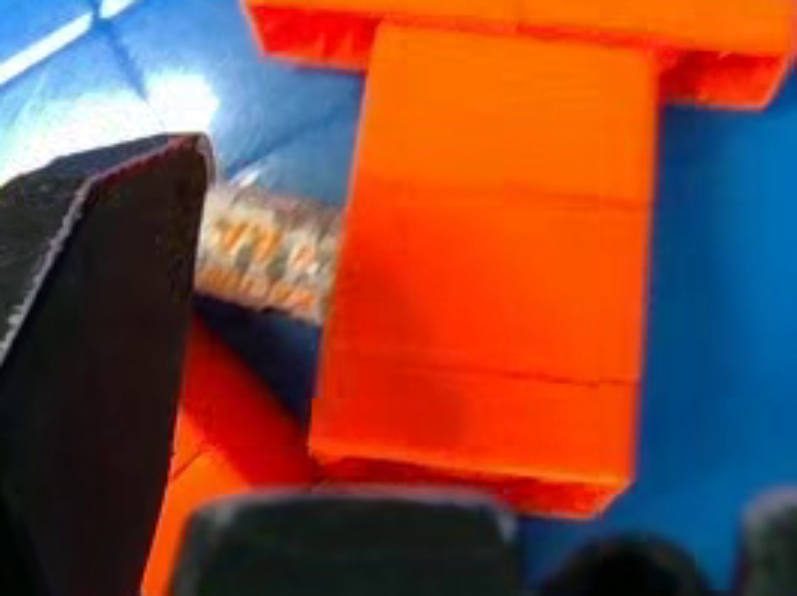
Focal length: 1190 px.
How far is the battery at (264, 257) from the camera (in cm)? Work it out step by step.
Physical size ≈ 1.2 cm
Edge pixels: (254, 305), (279, 194)
Size in pixels = √((279 − 254)² + (305 − 194)²) = 114 px
Depth = focal length × physical size / size in pixels = 1190 × 1.2 / 114 = 12.5 cm
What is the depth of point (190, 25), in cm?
13.3
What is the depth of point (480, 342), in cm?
10.7
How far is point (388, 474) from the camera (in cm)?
10.9
